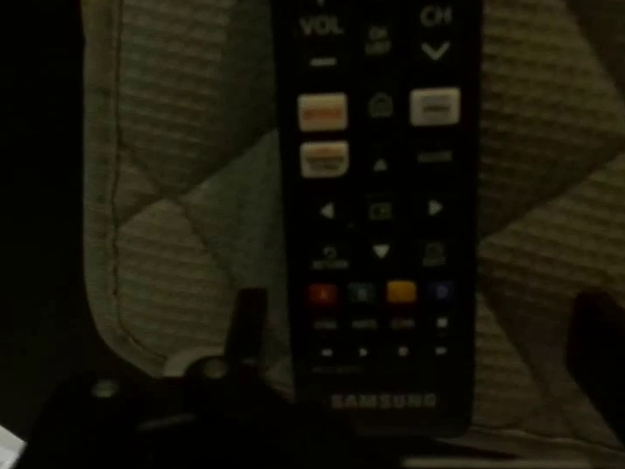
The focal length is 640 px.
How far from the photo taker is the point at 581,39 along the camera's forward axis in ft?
0.492

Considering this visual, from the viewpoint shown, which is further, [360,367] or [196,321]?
[196,321]

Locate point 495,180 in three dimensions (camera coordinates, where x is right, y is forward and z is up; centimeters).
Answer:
(4.5, 16.1, 1.3)

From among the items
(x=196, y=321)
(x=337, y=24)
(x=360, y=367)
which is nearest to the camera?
(x=337, y=24)

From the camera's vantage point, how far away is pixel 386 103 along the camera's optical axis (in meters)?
0.135

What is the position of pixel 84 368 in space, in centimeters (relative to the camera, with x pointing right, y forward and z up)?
(-7.2, 20.1, -4.3)

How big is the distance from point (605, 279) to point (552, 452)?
5.3cm

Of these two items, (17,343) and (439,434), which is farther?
(17,343)

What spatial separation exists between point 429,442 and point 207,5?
135 mm

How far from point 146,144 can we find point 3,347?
89 millimetres

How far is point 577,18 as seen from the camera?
14.9cm

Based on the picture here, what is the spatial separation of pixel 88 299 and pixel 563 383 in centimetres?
13.3

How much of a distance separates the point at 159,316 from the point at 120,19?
79mm

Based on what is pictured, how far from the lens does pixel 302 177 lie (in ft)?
0.462

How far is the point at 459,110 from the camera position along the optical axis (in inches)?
5.32

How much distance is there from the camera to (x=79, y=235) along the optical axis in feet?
0.619

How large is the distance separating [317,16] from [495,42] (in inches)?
1.81

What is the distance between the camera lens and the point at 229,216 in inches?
6.68

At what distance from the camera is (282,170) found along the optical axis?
0.142 m

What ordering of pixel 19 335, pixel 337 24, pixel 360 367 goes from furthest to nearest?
pixel 19 335
pixel 360 367
pixel 337 24

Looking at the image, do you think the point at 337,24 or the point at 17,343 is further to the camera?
the point at 17,343

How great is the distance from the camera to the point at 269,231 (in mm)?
169

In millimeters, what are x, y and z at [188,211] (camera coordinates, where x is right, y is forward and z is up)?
(-33, 170, 6)
